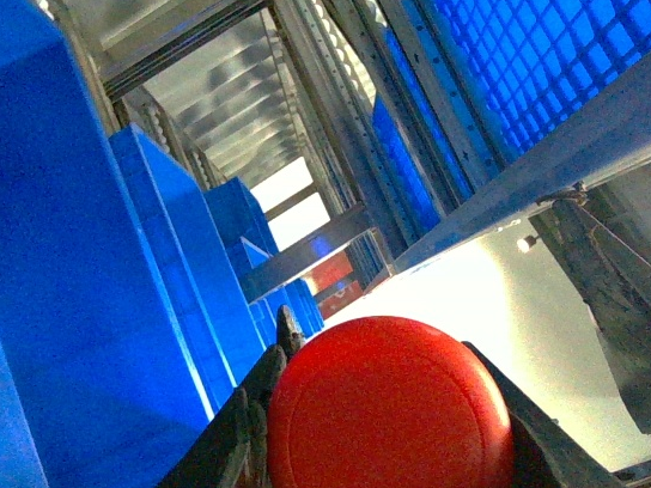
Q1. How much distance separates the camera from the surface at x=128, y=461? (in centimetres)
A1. 39.8

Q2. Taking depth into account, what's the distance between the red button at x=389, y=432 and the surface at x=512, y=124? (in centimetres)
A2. 33.6

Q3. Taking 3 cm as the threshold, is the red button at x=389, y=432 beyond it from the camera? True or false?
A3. true

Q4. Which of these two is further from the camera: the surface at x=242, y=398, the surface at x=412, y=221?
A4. surface at x=412, y=221

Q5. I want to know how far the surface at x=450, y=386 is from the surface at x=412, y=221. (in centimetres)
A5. 73.3

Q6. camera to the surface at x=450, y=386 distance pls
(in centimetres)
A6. 6.9

